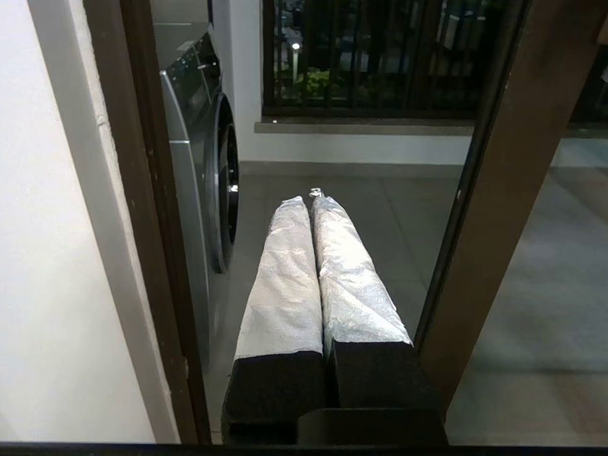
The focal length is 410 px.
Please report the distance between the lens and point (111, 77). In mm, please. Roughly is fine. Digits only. 372
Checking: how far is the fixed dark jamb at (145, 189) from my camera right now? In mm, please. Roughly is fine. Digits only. 438
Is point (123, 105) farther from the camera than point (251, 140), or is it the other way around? point (251, 140)
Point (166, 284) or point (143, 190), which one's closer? point (143, 190)
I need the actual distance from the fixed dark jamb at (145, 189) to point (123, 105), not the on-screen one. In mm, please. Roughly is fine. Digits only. 93
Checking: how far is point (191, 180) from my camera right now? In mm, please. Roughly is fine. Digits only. 764
